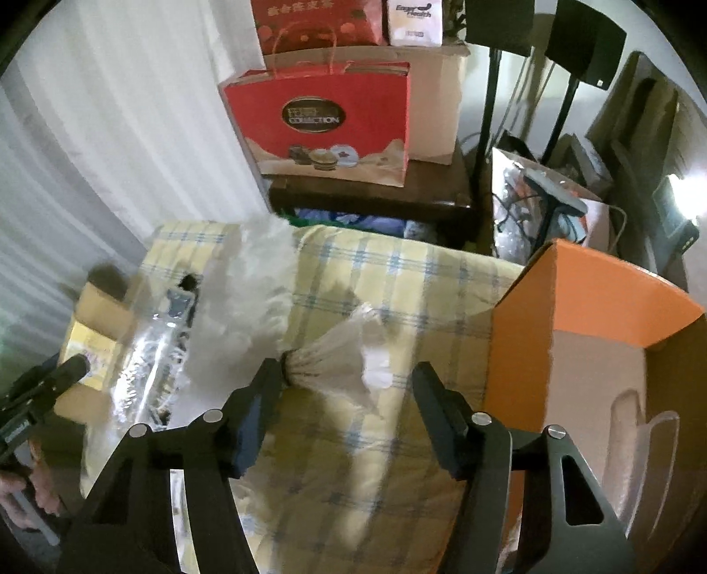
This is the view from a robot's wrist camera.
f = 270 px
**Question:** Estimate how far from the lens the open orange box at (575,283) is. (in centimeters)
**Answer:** The camera is 12.5 centimeters from the open orange box at (575,283).

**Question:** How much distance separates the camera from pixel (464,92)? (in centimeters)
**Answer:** Approximately 56.8 centimeters.

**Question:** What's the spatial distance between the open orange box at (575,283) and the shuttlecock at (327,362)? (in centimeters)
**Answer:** Somewhere around 16.0 centimeters.

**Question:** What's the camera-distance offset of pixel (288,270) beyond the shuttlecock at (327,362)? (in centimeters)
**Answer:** It's 3.3 centimeters deeper.

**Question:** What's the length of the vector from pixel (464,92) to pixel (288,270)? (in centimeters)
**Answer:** Close to 78.2 centimeters.

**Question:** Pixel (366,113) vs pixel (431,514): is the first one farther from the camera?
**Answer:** Yes

